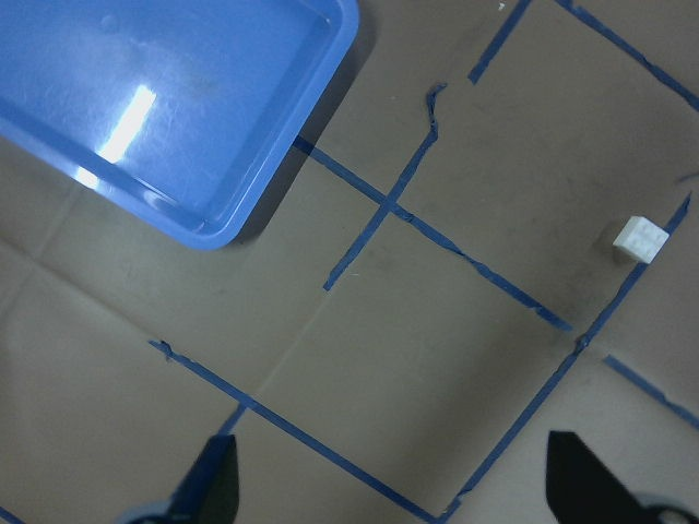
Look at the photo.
depth of the point at (228, 400)
Use a full sentence.
As far as I can tell, the point at (228, 400) is 507 mm from the camera.
depth of the point at (200, 193)
Use a full sentence.
As far as I can tell, the point at (200, 193) is 479 mm from the camera.
depth of the point at (303, 55)
Use a full sentence.
As far as I can tell, the point at (303, 55) is 462 mm from the camera.
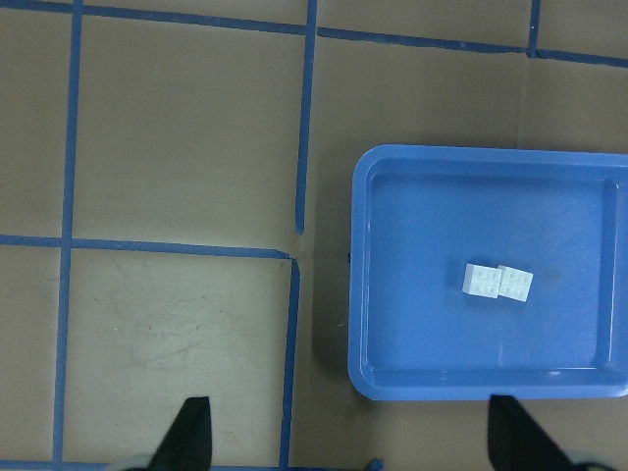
depth of the point at (486, 374)
Use a full sentence.
As far as I can tell, the point at (486, 374) is 508 mm from the camera.
depth of the point at (282, 444)
Use a full sentence.
As far as I can tell, the point at (282, 444) is 501 mm from the camera.
depth of the point at (367, 408)
Use a full sentence.
As far as I can tell, the point at (367, 408) is 507 mm from the camera.
